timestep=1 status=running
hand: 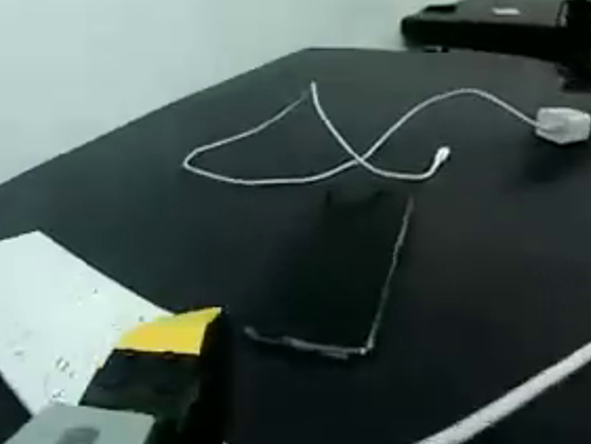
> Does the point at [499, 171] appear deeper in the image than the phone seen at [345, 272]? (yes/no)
yes
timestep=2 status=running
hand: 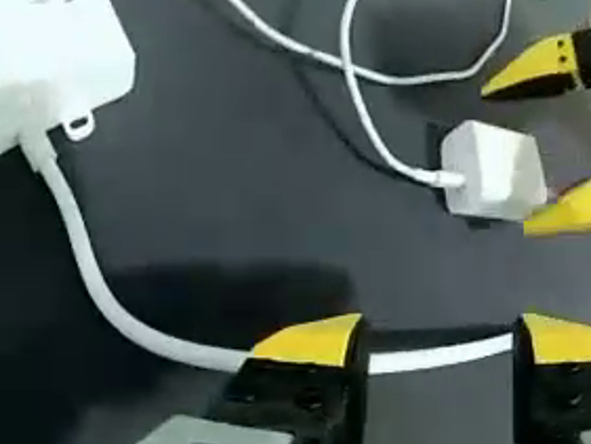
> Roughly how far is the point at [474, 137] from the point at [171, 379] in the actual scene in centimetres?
17.1 centimetres
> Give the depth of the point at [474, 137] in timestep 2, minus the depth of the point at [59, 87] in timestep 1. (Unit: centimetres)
-32.5 centimetres
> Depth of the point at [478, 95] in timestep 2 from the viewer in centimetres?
25.6 centimetres
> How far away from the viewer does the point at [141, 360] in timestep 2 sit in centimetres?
15.2 centimetres
